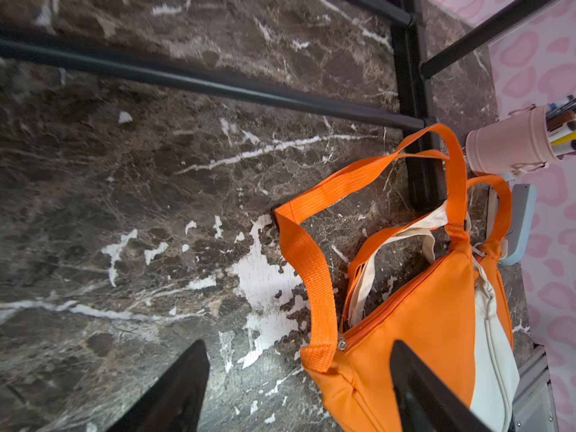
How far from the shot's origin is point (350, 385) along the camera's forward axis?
7.58 inches

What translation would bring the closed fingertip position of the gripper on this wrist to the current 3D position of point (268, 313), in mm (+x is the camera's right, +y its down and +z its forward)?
(-24, 45, 157)

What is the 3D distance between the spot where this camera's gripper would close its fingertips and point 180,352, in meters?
0.165

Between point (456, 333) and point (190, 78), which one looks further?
point (456, 333)

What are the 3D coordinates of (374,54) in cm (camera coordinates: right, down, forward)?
(13.5, -23.5, 37.0)

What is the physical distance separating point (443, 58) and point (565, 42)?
1.455 ft

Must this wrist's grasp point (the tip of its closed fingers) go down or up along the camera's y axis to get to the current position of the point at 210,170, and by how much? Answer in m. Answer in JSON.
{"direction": "up", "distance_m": 0.092}

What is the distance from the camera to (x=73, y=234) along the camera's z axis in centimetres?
19.1

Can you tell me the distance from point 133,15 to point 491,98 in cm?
71.0

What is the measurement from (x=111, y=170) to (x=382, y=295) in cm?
33.1

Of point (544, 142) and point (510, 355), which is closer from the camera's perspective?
point (510, 355)

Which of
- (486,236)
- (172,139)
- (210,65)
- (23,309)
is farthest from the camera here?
(486,236)

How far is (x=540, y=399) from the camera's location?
0.501 m

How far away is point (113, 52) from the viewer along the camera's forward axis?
192 millimetres

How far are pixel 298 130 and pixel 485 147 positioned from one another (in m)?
0.388

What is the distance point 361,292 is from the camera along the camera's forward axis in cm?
29.3

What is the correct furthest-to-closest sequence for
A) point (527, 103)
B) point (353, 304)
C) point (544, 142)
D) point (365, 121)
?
point (527, 103) → point (544, 142) → point (365, 121) → point (353, 304)

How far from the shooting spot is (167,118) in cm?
22.9

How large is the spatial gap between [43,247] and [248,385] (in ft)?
0.651

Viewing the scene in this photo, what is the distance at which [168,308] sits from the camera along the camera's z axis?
21.3cm

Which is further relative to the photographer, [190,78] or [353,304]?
[353,304]

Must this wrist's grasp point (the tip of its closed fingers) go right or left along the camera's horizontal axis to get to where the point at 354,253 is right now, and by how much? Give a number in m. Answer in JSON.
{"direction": "right", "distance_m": 0.083}

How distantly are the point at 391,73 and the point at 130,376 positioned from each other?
1.590ft

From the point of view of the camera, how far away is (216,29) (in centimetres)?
25.9

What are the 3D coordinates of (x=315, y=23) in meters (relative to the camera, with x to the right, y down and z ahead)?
(0.037, -0.242, 0.322)

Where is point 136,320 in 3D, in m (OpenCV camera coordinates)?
(-0.122, 0.080, 0.203)

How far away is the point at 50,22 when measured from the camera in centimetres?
19.8
